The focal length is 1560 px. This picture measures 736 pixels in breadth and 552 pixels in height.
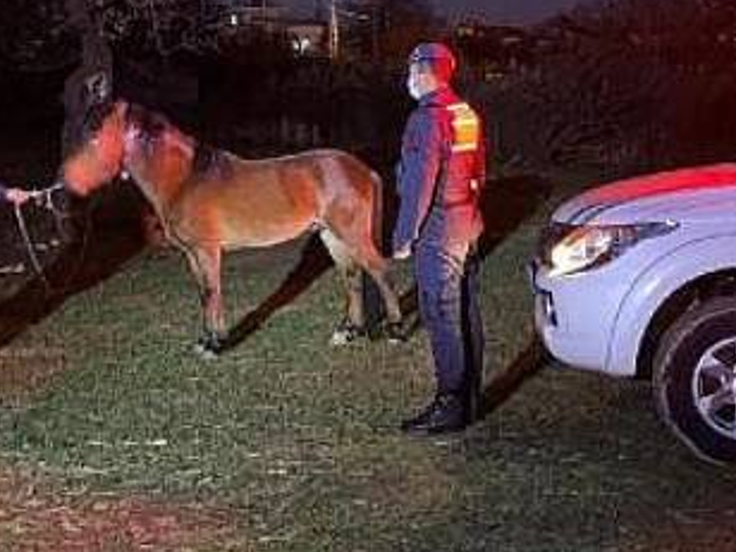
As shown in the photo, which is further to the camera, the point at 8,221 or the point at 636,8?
the point at 636,8

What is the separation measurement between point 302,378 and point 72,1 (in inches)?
281

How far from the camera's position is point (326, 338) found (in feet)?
34.8

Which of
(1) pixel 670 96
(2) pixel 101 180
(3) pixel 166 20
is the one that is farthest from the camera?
(1) pixel 670 96

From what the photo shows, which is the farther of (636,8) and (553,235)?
(636,8)

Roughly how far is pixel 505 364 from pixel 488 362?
151mm

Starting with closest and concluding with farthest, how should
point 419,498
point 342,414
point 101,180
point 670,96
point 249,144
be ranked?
point 419,498, point 342,414, point 101,180, point 670,96, point 249,144

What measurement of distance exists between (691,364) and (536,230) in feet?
30.8

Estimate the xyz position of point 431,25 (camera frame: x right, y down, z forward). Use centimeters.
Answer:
(174, -690, 4268)

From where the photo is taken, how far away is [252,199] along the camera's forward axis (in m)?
10.3

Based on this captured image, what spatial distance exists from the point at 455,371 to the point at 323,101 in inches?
973

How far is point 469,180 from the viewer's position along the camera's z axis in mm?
7764

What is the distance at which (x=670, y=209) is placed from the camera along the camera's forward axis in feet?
23.9

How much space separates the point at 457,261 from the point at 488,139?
54.6 feet

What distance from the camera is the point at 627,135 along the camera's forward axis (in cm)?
2483

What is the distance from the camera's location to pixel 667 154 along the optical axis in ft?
81.8

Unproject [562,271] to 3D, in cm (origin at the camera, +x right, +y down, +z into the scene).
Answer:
(95, -2, 759)

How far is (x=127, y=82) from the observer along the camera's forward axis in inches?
1256

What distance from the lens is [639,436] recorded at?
25.9 feet

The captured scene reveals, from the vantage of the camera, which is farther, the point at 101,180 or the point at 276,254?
the point at 276,254

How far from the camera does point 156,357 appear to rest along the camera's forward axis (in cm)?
1004

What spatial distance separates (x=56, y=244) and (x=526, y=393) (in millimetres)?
7652

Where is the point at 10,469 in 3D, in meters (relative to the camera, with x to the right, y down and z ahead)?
(-1.67, 0.91, 7.36)
